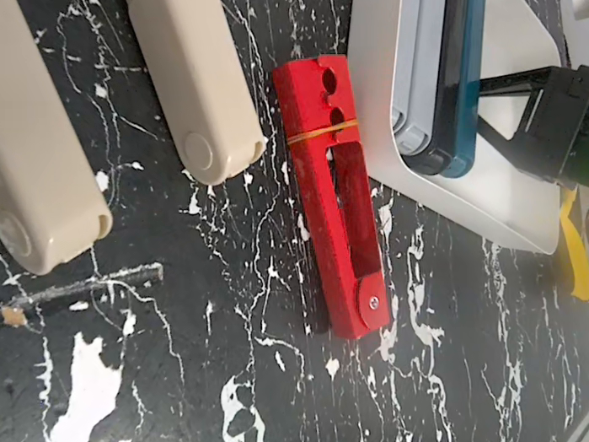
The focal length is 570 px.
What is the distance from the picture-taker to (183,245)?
0.819 ft

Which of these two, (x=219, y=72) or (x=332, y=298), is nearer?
(x=219, y=72)

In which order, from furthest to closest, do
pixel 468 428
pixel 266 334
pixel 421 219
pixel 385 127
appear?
pixel 468 428 > pixel 421 219 > pixel 385 127 > pixel 266 334

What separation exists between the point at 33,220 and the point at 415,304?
0.899ft

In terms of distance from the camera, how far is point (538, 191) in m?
0.485

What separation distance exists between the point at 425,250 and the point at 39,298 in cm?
27.0

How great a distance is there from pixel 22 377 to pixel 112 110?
10.0 cm

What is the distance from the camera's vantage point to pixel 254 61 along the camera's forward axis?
287 millimetres

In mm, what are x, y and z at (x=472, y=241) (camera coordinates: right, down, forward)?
(144, 15, 453)

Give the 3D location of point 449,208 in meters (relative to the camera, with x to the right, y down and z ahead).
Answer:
(0.108, -0.008, 0.390)

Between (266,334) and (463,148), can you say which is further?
(463,148)

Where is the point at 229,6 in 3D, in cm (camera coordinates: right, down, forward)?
(-3.2, -9.8, 27.7)

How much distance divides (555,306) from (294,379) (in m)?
0.403

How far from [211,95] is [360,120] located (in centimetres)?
11.1

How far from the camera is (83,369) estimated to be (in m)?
0.214

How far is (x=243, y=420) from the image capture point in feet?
0.883

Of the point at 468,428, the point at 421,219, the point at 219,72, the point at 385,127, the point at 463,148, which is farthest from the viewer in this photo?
the point at 468,428

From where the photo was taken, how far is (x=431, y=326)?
40.3cm

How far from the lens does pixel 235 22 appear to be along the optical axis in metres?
0.280

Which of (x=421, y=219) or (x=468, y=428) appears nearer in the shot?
(x=421, y=219)

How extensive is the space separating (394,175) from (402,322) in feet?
0.323

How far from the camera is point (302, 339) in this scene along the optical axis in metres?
0.301

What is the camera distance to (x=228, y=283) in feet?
0.876
